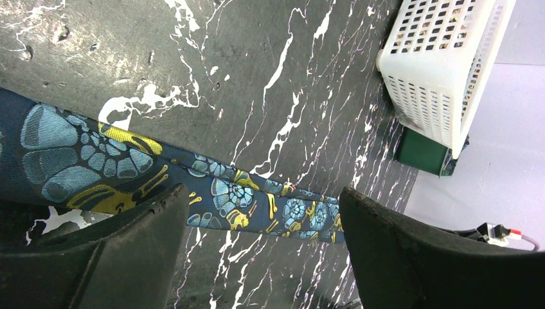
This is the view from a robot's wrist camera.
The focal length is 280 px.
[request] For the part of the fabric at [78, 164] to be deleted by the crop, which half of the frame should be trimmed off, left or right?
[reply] Left
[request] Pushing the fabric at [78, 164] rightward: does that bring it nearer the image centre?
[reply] Yes
